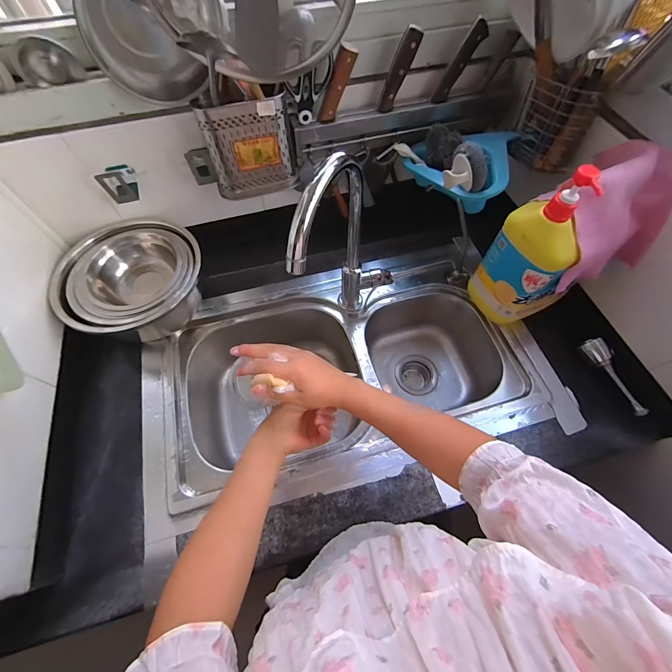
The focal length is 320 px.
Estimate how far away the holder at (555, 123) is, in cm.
59.9
